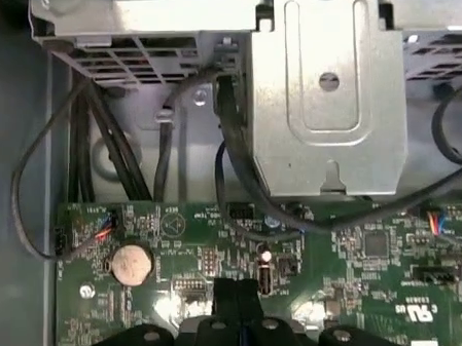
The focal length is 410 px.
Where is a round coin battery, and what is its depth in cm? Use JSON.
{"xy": [131, 265], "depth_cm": 20.1}
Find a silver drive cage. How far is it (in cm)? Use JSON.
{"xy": [321, 89], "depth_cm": 12.9}
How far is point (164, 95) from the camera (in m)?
0.228
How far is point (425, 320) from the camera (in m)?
0.201
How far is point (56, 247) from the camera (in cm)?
20.0
